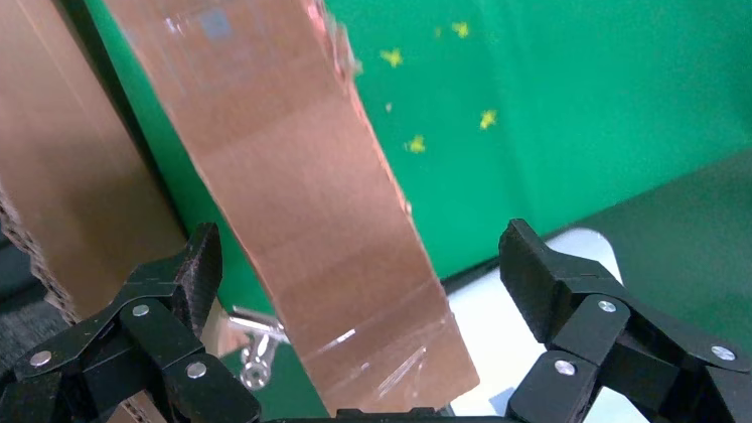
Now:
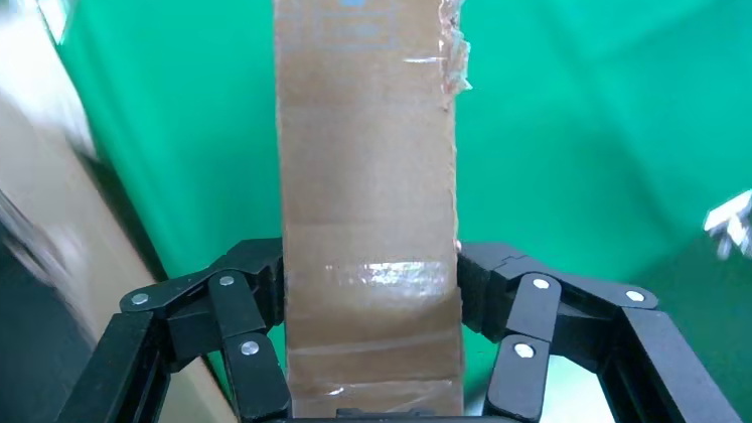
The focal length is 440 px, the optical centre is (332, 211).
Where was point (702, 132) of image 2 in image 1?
out of view
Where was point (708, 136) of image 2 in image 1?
out of view
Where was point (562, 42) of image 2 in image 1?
out of view
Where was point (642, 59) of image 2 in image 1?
out of view
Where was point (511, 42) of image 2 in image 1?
out of view
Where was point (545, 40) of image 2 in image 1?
out of view
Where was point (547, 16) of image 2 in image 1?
out of view
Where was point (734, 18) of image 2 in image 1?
out of view
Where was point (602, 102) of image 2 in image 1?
out of view
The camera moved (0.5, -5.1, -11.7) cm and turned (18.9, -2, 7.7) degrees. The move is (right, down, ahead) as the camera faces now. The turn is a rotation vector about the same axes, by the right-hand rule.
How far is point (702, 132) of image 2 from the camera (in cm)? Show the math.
In image 1: out of view, so can't triangulate
Estimated depth: about 64.7 cm
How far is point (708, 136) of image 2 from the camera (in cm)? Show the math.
In image 1: out of view, so can't triangulate
Estimated depth: about 64.7 cm
